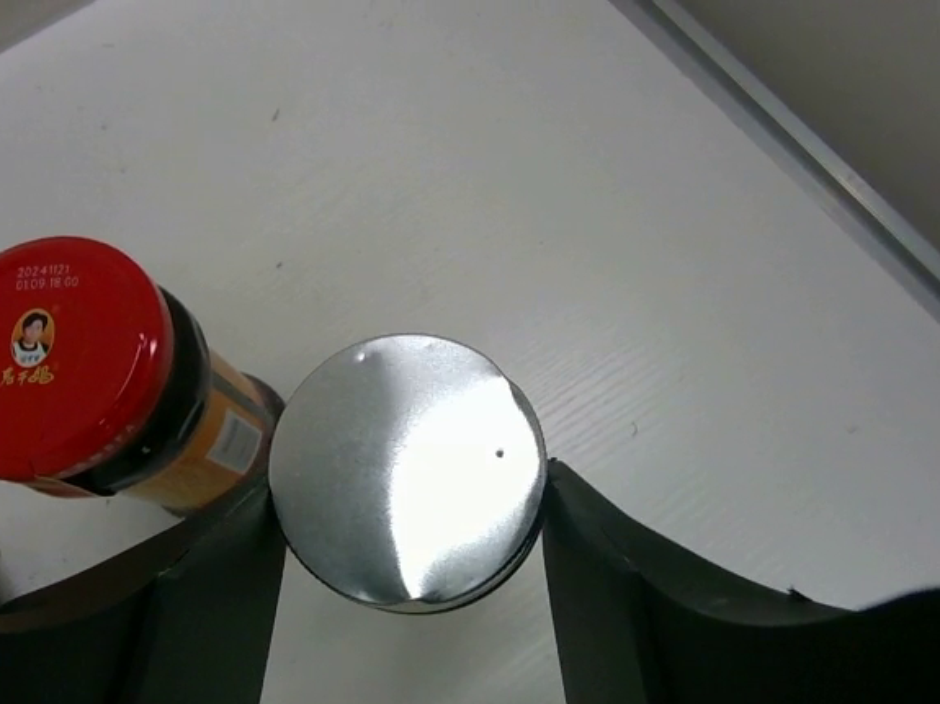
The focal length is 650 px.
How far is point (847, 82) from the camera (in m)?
0.324
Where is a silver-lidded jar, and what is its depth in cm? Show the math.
Location: (406, 466)
Opposite edges: (270, 449), (541, 496)
Size in pixels = √((541 − 270)² + (496 − 449)²) = 275 px
True size ≈ 5.5 cm
Distance from the camera = focal length × true size ÷ size in pixels = 650 × 5.5 ÷ 275 = 13.0 cm
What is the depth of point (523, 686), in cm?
25.4
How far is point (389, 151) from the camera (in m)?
0.332
